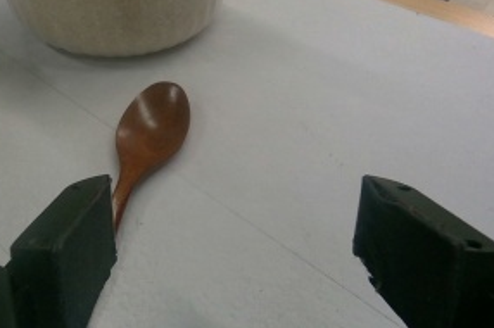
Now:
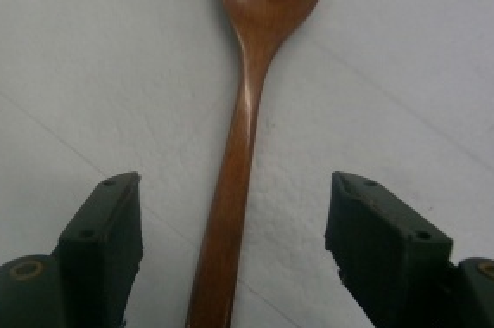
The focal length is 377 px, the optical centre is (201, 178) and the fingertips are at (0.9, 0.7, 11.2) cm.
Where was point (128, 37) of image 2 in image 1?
[52, 164]
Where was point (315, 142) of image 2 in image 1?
[171, 236]
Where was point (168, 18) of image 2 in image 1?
[82, 156]
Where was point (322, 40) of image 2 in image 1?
[184, 174]
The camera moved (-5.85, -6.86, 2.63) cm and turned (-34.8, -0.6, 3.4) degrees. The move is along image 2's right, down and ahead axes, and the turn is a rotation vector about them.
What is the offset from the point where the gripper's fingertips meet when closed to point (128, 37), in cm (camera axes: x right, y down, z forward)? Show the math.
In image 1: (52, 164)
Lens distortion: small
Without the rotation = (52, 164) rotated by (34.8, 0.6, -3.4) degrees = (13, -92)
Parallax in y = -92 - 37 = -129 px
Pixels from centre = -92 - 178 = -270 px
Depth = (focal length · move down - pixels from centre · move ahead) / parallax = (377 · (-6.86) - (-270) · 2.63) / (-129) = (-2586.22 - (-710.1)) / (-129) = -1876.12 / (-129) = 14.5 cm
Right of the camera = (x - centre x) · depth / focal length = (128 - 201) · 14.5 / 377 = -2.8 cm
Down from the camera = (y - centre y) · depth / focal length = (37 - 178) · 14.5 / 377 = -5.4 cm
From the fingertips = (right, down, depth) - fingertips = (-2.8, -5.4, 14.5) - (0.9, 0.7, 11.2) = (-3.7, -6.1, 3.3) cm
Is that point where the fingertips would close? no
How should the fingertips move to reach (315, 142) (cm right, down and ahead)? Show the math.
In image 1: (171, 236)
Lens distortion: small
Without the rotation = (171, 236) rotated by (34.8, 0.6, -3.4) degrees = (169, -4)
Parallax in x = 169 - 315 = -146 px
Pixels from centre = 169 - 201 = -32 px
Depth = (focal length · move right - pixels from centre · move ahead) / parallax = (377 · (-5.85) - (-32) · 2.63) / (-146) = (-2205.45 - (-84.16)) / (-146) = -2121.29 / (-146) = 14.5 cm
Right of the camera = (x - centre x) · depth / focal length = (315 - 201) · 14.5 / 377 = 4.4 cm
Down from the camera = (y - centre y) · depth / focal length = (142 - 178) · 14.5 / 377 = -1.4 cm
From the fingertips = (right, down, depth) - fingertips = (4.4, -1.4, 14.5) - (0.9, 0.7, 11.2) = (3.5, -2.1, 3.3) cm
Is that point where the fingertips would close? no
